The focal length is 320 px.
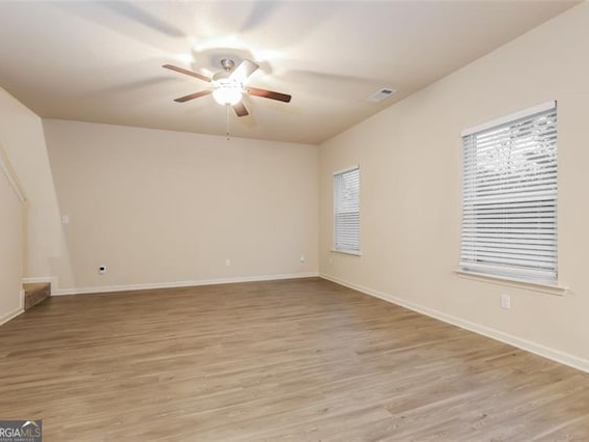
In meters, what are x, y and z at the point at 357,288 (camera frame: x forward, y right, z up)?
(5.25, 1.06, -1.14)

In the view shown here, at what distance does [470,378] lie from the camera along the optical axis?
2.18 meters

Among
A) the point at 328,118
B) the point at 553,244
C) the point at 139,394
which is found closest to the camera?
the point at 139,394

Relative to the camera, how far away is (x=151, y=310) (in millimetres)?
4194

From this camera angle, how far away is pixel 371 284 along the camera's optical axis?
4.88m

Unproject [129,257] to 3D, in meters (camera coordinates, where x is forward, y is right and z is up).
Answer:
(5.55, -2.81, -0.63)

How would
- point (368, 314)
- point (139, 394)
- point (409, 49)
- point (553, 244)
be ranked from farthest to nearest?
1. point (368, 314)
2. point (409, 49)
3. point (553, 244)
4. point (139, 394)

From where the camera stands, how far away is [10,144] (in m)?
5.10

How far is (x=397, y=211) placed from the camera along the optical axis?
14.1 feet

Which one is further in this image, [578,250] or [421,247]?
[421,247]

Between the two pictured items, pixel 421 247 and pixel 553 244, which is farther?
pixel 421 247

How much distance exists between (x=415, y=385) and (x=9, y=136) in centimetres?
647

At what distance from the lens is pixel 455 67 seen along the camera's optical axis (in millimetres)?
3275

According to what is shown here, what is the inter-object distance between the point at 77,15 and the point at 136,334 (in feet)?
9.37

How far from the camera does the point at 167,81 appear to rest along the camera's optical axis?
371 centimetres

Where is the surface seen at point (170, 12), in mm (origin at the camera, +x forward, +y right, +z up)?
(2493, -952, 1608)

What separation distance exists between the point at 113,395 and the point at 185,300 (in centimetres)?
268

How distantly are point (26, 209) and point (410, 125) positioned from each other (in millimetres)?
5881

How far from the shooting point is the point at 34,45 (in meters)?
2.99

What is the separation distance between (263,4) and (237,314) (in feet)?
10.5

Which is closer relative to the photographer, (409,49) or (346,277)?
(409,49)

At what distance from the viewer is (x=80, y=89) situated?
13.0 ft

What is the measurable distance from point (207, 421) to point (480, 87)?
364cm
